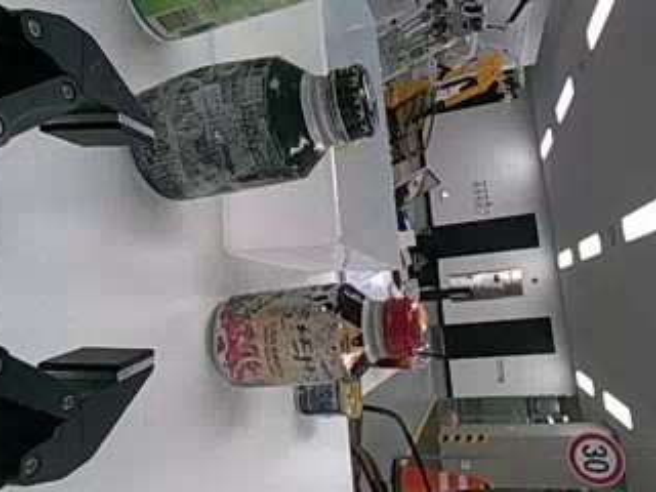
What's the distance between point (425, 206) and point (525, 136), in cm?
Close to 292.0 centimetres.

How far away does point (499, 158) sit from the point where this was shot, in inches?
Around 423.0 inches.

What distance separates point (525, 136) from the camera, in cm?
Somewhere near 1056.2 centimetres.

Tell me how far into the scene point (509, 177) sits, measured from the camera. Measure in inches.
Roughly 419.2 inches from the viewpoint.

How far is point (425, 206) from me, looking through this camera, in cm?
Point (425, 206) sits about 1125.5 centimetres away.

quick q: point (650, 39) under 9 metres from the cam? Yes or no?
yes

